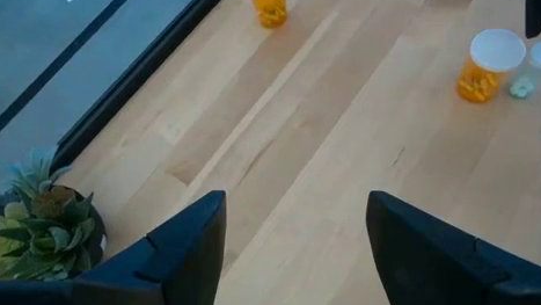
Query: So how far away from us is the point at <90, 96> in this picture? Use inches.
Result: 65.0 in
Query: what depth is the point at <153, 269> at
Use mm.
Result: 63 mm
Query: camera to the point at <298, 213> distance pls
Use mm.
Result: 383 mm
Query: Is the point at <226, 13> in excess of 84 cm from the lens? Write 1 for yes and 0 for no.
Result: 0
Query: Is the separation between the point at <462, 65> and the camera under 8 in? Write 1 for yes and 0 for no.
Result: 0
